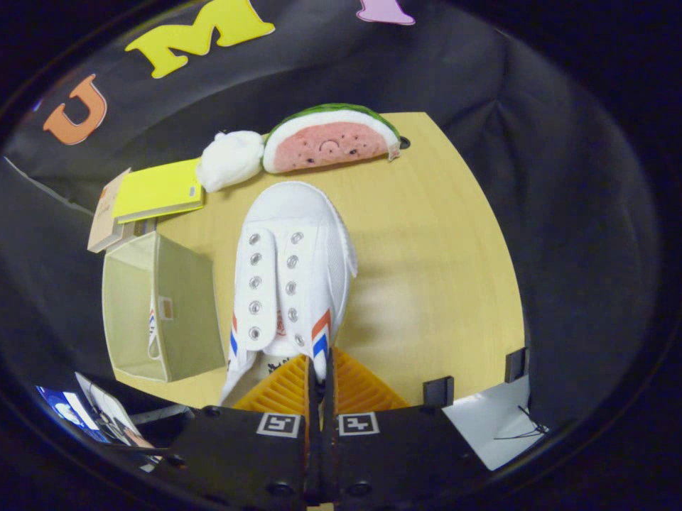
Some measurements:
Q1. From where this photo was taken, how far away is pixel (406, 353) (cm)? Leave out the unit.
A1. 32.9

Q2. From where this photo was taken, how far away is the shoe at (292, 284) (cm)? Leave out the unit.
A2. 13.3

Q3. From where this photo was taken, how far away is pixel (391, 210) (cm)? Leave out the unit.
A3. 43.5

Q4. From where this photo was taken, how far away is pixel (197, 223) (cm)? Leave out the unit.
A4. 47.7

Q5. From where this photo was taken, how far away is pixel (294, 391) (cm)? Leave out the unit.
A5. 9.1

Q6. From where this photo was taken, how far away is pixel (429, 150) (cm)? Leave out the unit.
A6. 48.3

